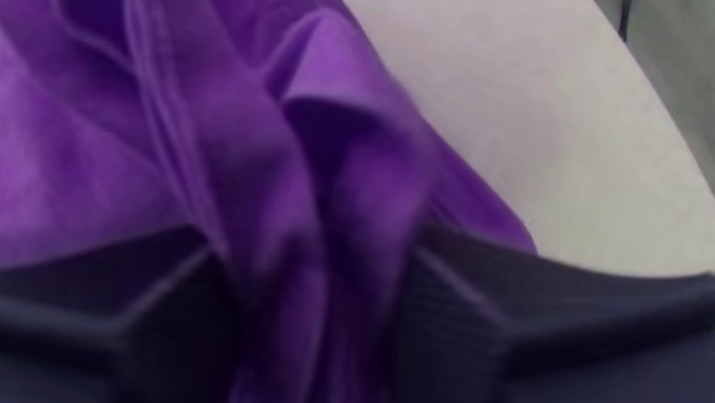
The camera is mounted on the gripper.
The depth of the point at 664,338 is 0.045 m.
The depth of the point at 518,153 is 0.141 m.
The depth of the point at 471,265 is 0.069 m.
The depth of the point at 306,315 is 0.086 m.
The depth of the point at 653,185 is 0.139 m.
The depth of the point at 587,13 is 0.136 m.
